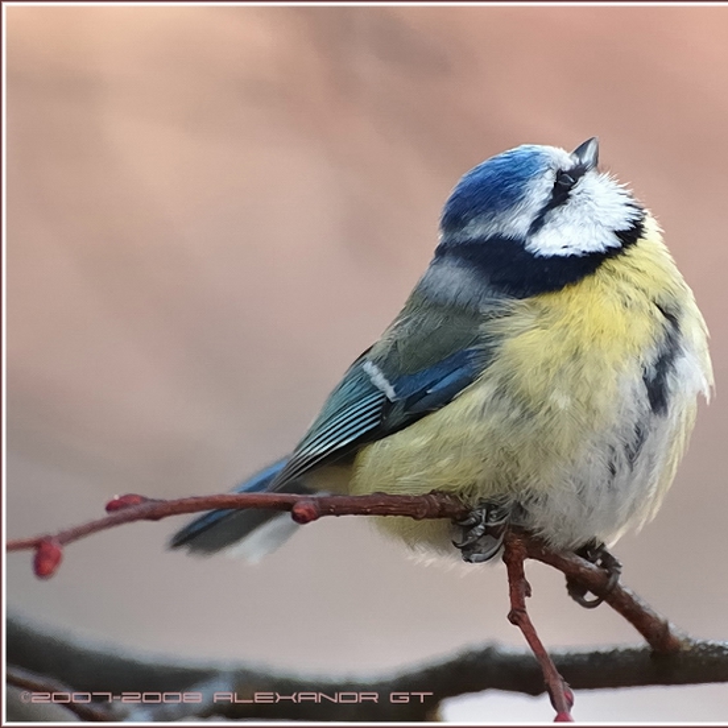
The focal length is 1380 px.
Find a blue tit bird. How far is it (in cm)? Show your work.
Location: (512, 372)
Edge pixels: (191, 550), (662, 245)
Span in pixels = √((662 - 191)² + (550 - 245)²) = 561 px
Actual span ≈ 9.2 cm
Depth = focal length · actual span / span in pixels = 1380 · 9.2 / 561 = 22.6 cm
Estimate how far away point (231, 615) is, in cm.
28.7
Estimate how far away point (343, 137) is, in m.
0.28
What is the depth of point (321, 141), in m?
0.28
